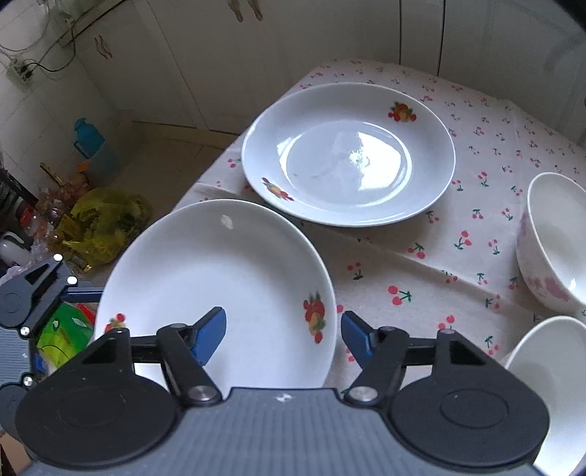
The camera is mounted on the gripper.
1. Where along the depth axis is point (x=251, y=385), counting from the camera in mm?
164 millimeters
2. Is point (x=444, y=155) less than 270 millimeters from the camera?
Yes
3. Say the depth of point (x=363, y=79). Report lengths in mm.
299 millimeters
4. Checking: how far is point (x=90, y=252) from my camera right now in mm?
887 millimeters
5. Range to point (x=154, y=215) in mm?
1059 millimeters
